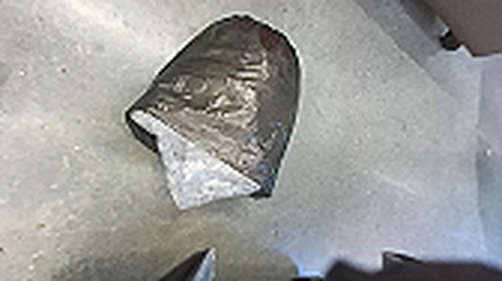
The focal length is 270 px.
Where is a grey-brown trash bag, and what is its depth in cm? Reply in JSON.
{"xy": [210, 118], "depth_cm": 46.9}
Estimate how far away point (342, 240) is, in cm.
89.8
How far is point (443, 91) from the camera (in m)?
1.215
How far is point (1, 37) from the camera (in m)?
0.467
